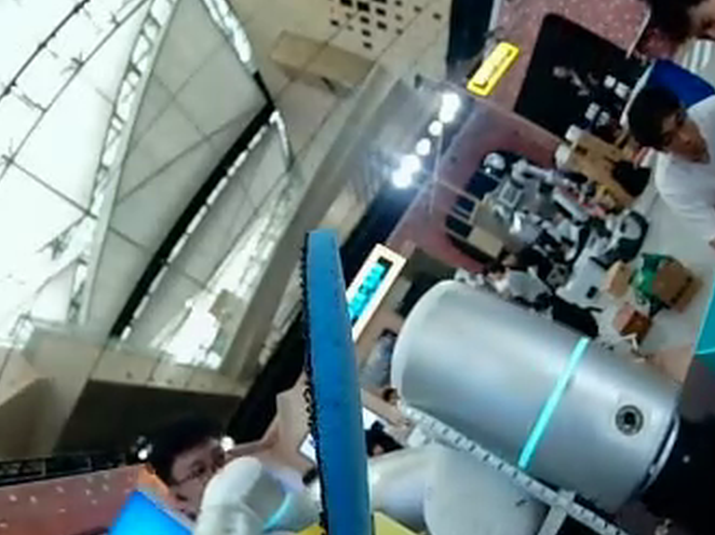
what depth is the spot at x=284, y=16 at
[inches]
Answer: Roughly 231.3 inches from the viewpoint.
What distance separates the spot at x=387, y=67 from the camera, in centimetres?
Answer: Maybe 645.8 centimetres.
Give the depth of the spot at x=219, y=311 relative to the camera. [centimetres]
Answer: 685.2 centimetres from the camera.
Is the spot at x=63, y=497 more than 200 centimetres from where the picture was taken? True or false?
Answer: true
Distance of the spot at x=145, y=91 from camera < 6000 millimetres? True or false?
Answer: true
